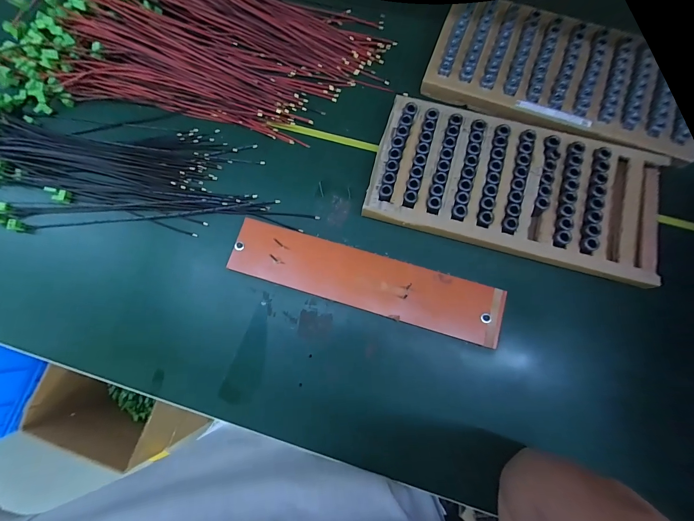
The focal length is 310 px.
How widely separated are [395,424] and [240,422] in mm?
181

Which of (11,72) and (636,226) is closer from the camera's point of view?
(636,226)

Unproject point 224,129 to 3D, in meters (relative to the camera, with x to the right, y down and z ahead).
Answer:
(-0.180, -0.191, 0.456)

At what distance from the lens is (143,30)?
0.470 meters

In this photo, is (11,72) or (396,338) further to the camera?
(11,72)

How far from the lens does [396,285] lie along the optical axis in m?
0.390

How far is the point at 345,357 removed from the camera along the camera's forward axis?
0.384m

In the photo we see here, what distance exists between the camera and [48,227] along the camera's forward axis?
435 mm

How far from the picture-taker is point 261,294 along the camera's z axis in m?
0.400

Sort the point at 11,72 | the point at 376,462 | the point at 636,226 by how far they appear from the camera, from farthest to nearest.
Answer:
1. the point at 11,72
2. the point at 636,226
3. the point at 376,462

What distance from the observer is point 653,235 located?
38.6cm

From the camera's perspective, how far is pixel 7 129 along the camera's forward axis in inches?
17.99

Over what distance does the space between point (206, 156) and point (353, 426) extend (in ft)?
1.346

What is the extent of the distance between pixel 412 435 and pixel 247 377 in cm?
20.7

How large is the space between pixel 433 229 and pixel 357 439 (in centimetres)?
26.6

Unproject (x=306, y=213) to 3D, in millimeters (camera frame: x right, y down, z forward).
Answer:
(-55, -64, 422)

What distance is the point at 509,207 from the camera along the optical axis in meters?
0.386

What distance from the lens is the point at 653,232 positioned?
0.386m

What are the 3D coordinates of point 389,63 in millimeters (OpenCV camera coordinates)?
(64, -297, 469)

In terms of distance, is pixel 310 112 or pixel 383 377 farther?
pixel 310 112

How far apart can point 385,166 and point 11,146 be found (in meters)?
0.520

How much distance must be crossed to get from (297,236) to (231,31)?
35.2cm

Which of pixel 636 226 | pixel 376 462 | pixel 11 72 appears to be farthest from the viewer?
pixel 11 72
